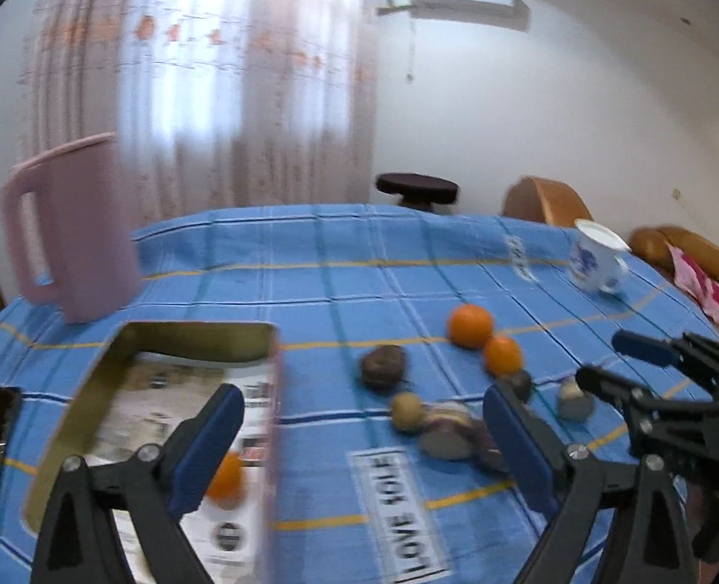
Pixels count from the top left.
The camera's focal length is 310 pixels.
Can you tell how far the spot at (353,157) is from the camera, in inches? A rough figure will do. about 86 inches
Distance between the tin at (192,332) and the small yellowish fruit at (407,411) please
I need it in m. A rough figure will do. about 0.18 meters
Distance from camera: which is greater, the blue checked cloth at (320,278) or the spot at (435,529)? the blue checked cloth at (320,278)
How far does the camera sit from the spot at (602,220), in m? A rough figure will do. about 2.03 meters
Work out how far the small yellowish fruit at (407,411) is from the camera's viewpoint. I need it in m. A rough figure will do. about 0.20 meters
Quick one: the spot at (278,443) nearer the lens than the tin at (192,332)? yes
